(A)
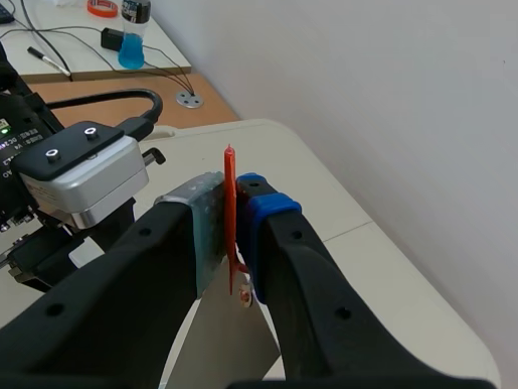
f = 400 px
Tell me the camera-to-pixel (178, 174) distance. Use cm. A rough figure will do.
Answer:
56
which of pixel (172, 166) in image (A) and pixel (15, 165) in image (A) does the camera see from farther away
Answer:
pixel (172, 166) in image (A)
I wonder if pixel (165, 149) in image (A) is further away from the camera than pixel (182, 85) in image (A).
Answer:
no
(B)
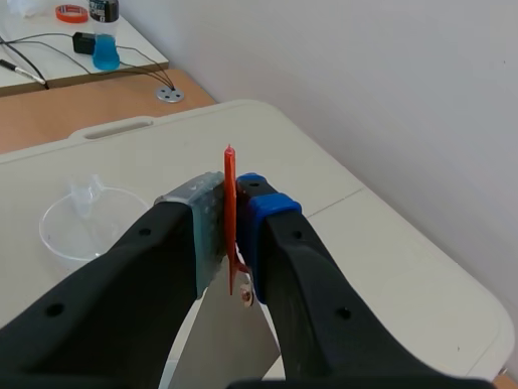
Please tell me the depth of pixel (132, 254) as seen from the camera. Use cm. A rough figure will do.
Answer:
8
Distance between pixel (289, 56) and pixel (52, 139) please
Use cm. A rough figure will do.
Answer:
53
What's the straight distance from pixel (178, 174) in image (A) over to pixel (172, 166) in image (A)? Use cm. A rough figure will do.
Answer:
2
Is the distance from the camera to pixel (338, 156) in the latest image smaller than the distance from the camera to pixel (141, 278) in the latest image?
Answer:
no
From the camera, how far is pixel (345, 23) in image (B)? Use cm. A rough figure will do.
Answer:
68
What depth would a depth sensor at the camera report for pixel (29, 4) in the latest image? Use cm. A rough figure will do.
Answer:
118
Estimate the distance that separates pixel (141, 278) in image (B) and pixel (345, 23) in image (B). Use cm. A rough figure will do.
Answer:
70
